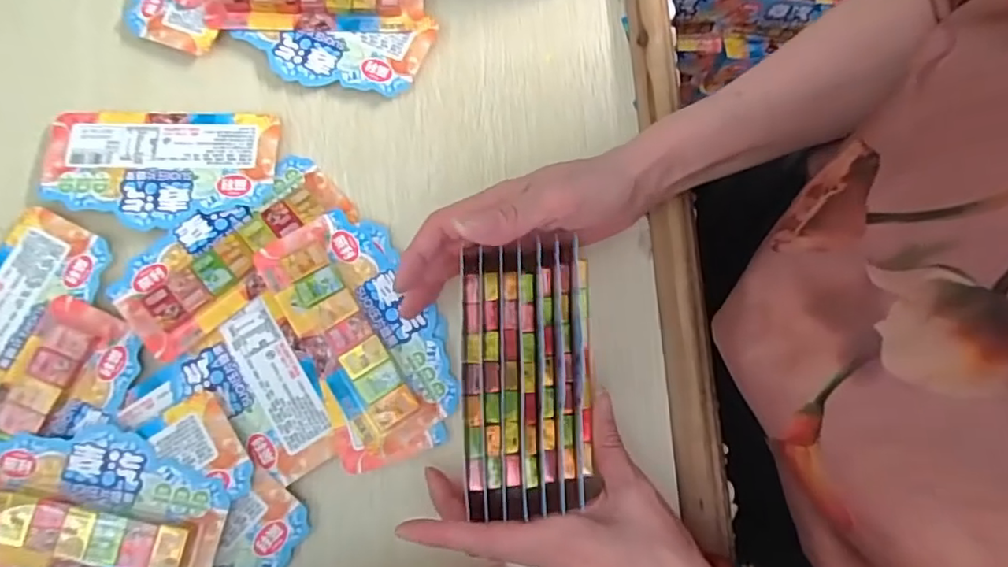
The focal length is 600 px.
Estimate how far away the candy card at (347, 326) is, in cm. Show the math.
Edge pixels: (318, 217), (422, 450)
True size ≈ 15.3 cm
Size in the image = √((422 - 318)² + (450 - 217)²) = 255 px
Distance = focal length × true size / size in the image = 600 × 15.3 / 255 = 36.0 cm
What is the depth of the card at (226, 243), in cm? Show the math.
Edge pixels: (132, 331), (329, 178)
True size ≈ 15.4 cm
Size in the image = √((329 - 132)² + (331 - 178)²) = 249 px
Distance = focal length × true size / size in the image = 600 × 15.4 / 249 = 37.1 cm
